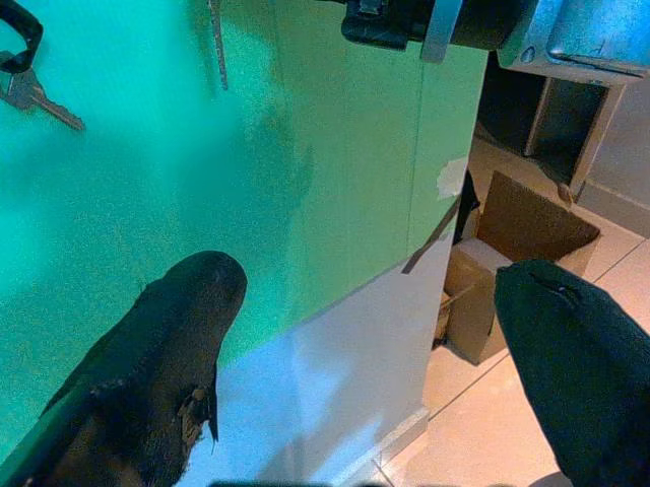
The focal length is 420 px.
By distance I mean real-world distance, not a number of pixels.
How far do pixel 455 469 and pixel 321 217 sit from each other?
709 millimetres

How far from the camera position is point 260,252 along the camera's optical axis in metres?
0.318

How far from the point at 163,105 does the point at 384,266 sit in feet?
0.962

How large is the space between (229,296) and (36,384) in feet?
0.792

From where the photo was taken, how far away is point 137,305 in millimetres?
74

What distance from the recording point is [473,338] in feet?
3.016

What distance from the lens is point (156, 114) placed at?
217mm

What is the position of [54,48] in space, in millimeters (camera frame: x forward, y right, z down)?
(175, -117, -83)

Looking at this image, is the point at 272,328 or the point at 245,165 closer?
the point at 245,165

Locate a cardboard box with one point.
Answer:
(512,238)

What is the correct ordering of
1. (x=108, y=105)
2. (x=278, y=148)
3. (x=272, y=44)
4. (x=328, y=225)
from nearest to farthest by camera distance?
1. (x=108, y=105)
2. (x=272, y=44)
3. (x=278, y=148)
4. (x=328, y=225)

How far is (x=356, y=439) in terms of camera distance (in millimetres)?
754

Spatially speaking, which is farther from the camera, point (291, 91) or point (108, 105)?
point (291, 91)

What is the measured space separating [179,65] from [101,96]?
4.1 cm

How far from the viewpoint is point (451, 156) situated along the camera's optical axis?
1.353 feet

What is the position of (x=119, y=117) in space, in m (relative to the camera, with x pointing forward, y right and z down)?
(0.206, -0.105, -0.063)

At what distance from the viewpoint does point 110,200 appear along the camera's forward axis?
0.739ft

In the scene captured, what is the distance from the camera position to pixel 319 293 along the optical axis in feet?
1.316
